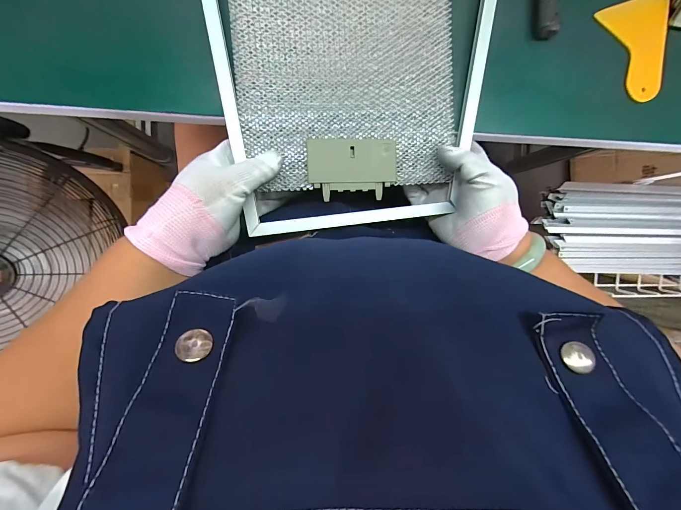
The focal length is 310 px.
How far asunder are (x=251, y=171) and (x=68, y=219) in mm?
571

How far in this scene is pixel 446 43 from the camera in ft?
0.952

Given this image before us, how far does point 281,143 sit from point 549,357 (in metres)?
0.260

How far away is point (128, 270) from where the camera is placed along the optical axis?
0.734 feet

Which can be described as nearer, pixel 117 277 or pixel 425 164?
pixel 117 277

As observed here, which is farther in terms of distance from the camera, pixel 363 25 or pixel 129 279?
pixel 363 25

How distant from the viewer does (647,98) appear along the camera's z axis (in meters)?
0.324

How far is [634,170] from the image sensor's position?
108.1cm

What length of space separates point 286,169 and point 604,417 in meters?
0.273

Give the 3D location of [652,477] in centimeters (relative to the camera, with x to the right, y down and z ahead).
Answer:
(11.6, 8.3, 11.5)

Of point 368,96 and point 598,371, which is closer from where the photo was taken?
point 598,371

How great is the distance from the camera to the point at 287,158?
29.1 cm

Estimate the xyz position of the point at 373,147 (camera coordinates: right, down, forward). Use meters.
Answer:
(0.032, -0.103, 0.296)

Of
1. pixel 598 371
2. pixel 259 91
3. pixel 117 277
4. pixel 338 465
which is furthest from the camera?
pixel 259 91

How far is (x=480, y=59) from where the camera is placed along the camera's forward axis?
292mm

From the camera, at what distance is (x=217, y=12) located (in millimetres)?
260

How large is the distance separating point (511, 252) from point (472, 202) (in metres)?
0.056

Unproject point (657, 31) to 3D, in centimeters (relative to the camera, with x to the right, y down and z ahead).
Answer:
(32.6, -22.9, 31.7)

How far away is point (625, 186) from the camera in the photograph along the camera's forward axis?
1.534ft

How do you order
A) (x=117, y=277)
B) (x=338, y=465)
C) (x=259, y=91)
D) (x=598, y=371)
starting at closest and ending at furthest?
(x=338, y=465)
(x=598, y=371)
(x=117, y=277)
(x=259, y=91)

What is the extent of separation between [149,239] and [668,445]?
0.301 m

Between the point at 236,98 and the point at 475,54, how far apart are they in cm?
22.6

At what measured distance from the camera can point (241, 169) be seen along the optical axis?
252 millimetres
